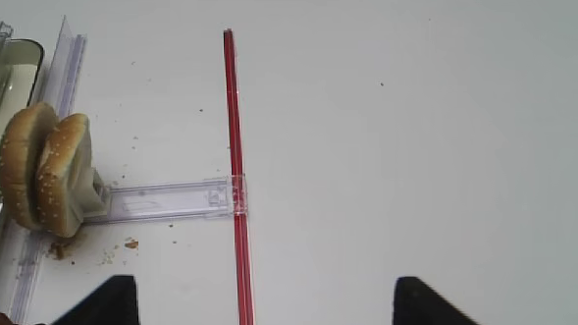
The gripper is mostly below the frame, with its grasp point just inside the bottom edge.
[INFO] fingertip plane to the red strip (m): 0.24
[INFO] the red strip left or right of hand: left
